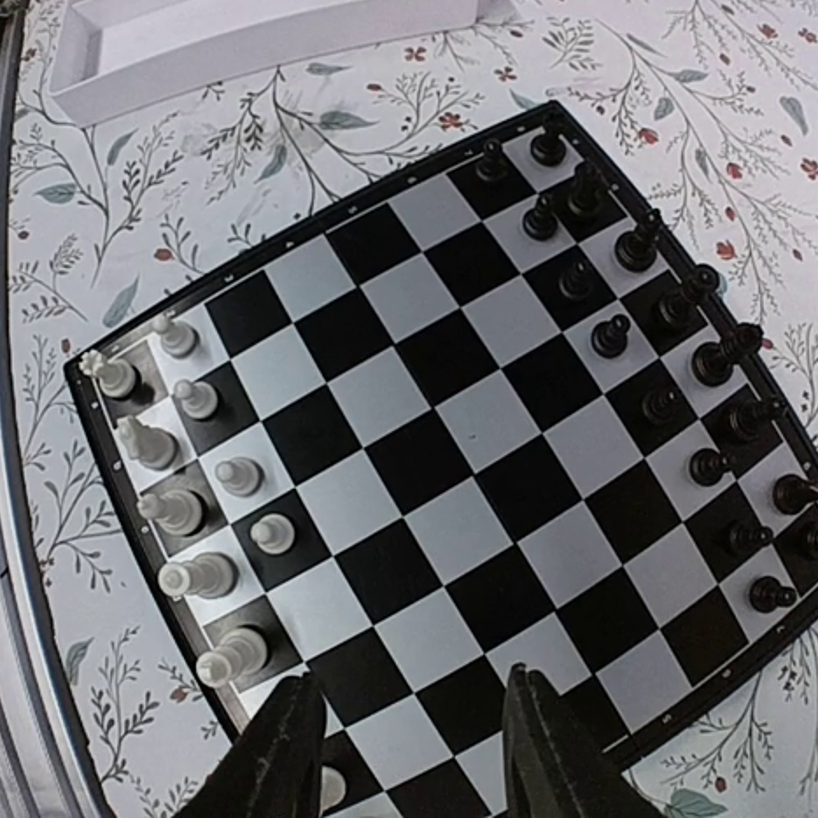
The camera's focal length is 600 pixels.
[request] Please say if the board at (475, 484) is on the left or right of the tool.
[reply] Right.
[request] Guess how far the board is from the lens.
[reply] 23.1 cm.
